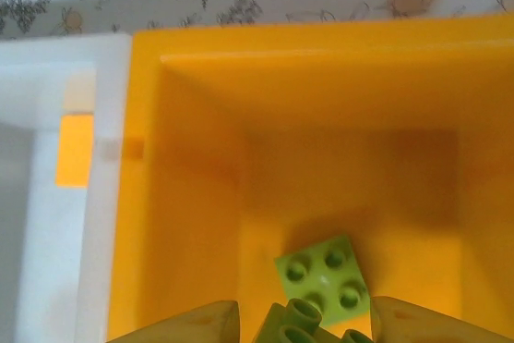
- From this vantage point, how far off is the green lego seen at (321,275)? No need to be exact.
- 141mm.
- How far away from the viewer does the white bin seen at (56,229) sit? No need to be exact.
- 188mm.
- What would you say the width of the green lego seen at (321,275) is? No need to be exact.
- 30mm.
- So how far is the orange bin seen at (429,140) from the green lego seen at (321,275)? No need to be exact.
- 75mm.
